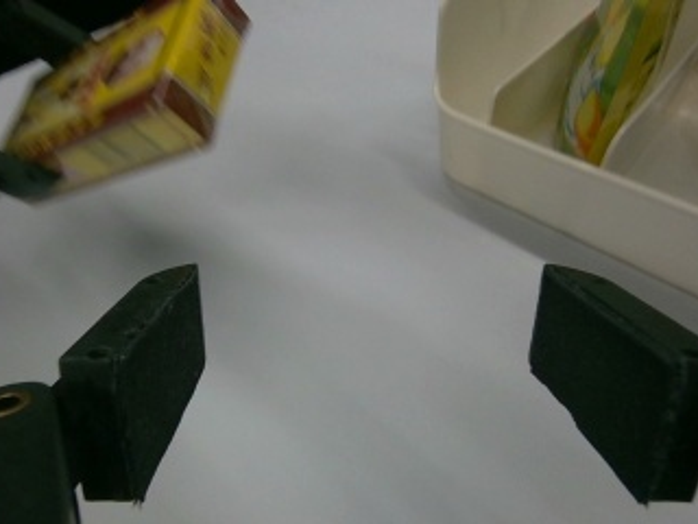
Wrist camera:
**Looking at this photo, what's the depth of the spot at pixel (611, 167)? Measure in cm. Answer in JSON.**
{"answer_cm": 21.0}

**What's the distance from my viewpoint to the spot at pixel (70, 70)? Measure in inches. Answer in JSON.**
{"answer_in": 7.5}

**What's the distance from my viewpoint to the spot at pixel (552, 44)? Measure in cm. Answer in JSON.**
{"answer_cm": 22.8}

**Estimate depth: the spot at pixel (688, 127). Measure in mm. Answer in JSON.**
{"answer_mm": 272}

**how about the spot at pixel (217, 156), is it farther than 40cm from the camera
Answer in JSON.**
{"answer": false}

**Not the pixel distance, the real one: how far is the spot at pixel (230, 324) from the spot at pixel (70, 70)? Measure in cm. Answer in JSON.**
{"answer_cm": 12.7}

